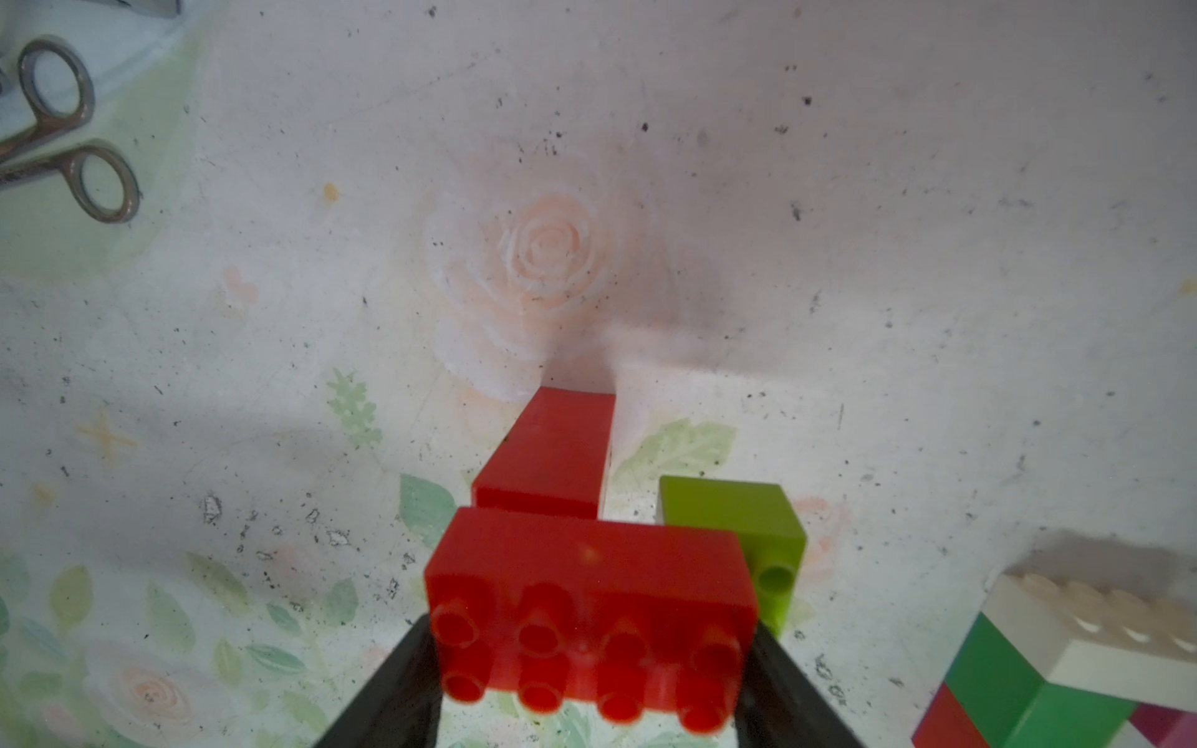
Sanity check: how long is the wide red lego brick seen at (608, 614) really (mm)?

Roughly 62 mm.

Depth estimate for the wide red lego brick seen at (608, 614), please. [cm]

8.0 cm, roughly.

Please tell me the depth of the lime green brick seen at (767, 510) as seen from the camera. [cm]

Around 10.8 cm.

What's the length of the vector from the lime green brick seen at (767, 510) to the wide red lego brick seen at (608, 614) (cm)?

Best guess: 5.2 cm.

